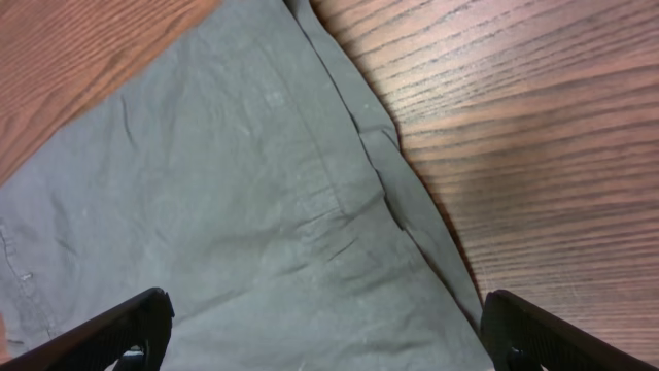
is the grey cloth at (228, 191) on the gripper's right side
No
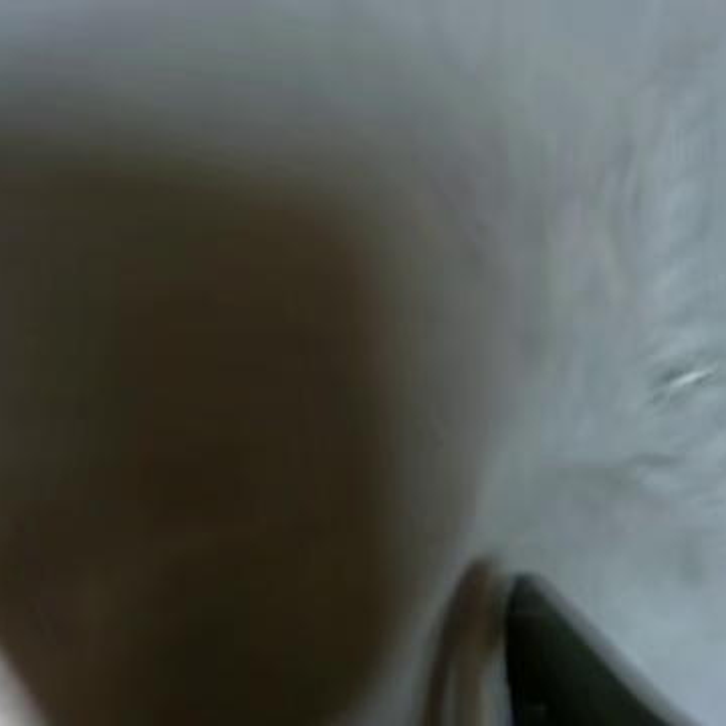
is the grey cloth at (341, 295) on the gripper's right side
No
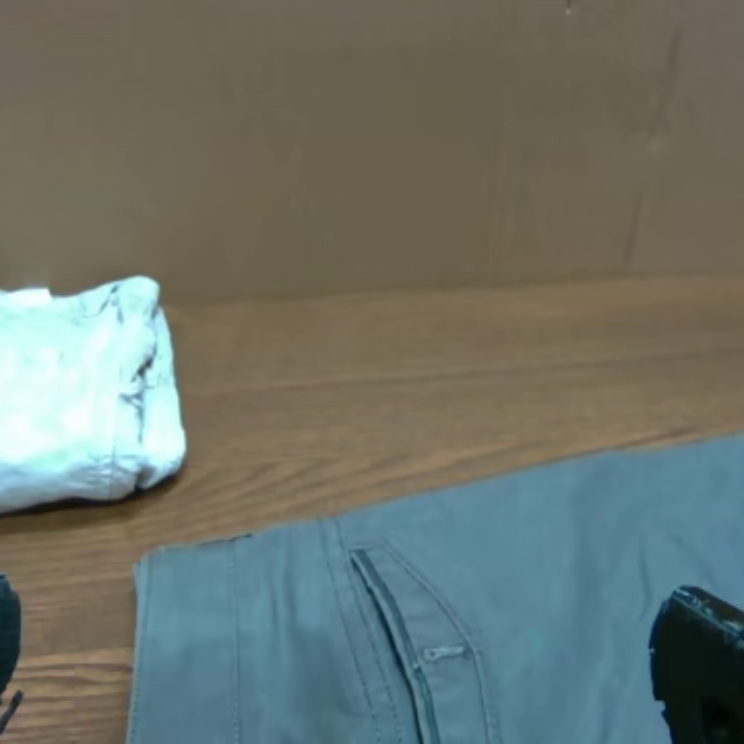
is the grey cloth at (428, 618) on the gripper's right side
Yes
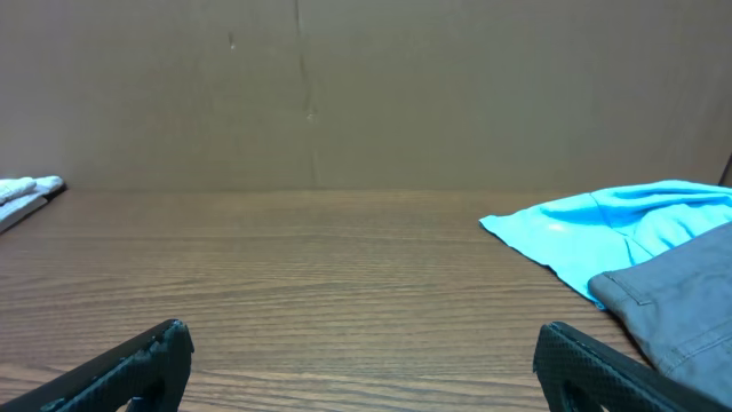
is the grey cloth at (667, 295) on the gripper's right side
Yes
